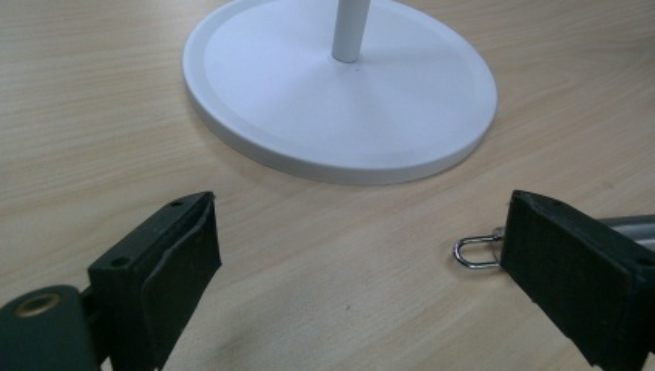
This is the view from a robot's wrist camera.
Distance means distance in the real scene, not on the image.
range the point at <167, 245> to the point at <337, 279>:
8.6 cm
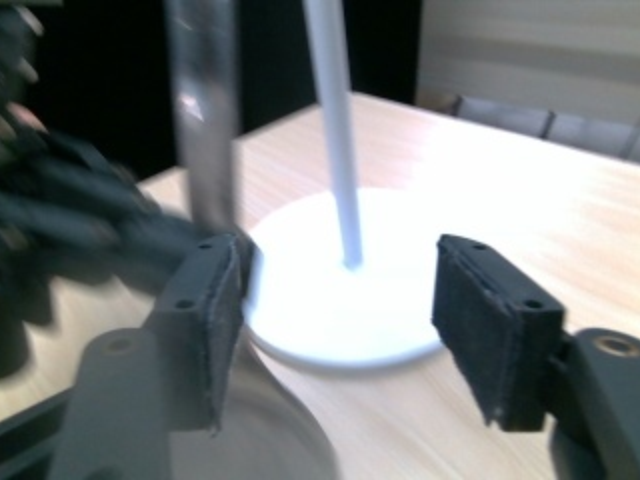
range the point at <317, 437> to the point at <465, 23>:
167.6 cm
